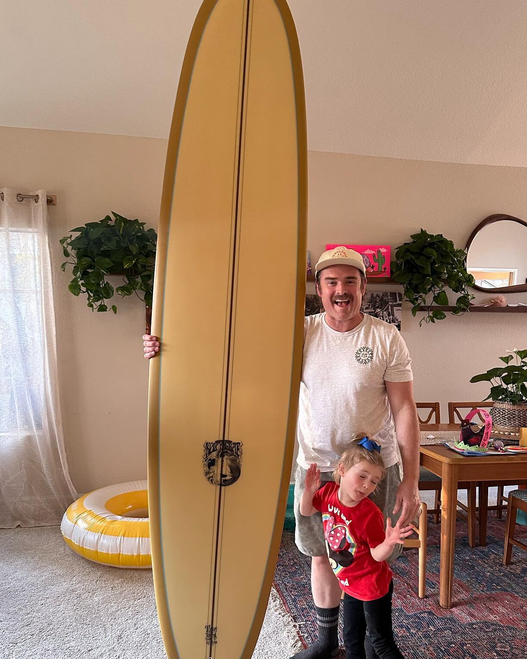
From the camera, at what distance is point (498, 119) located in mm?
3850

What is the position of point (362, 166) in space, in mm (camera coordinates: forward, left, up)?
(3986, -704, 1157)

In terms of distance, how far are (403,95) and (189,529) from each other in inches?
119

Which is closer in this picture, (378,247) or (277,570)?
(277,570)

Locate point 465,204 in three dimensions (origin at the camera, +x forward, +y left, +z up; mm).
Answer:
(4161, -1509, 928)

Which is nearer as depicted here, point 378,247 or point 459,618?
point 459,618

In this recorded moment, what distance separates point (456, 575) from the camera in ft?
8.74

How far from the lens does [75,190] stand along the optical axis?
3622mm

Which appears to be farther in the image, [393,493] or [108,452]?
[108,452]

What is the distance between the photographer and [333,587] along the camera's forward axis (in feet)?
6.12

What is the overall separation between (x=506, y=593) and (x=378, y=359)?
1531mm

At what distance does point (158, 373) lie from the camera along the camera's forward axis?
183cm

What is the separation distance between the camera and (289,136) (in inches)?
73.8

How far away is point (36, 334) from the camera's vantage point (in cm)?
347

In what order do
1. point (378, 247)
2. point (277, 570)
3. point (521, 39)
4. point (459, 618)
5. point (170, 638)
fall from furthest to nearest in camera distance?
point (378, 247), point (521, 39), point (277, 570), point (459, 618), point (170, 638)

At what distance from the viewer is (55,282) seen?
3.57 meters

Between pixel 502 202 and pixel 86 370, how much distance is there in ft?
10.7

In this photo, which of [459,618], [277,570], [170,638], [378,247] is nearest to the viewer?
[170,638]

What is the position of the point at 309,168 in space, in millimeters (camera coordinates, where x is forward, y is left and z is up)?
(3982, -326, 1138)

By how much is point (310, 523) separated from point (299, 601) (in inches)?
31.4

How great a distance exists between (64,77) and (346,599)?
10.1 feet

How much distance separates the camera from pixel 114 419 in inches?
145

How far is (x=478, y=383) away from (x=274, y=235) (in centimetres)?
290
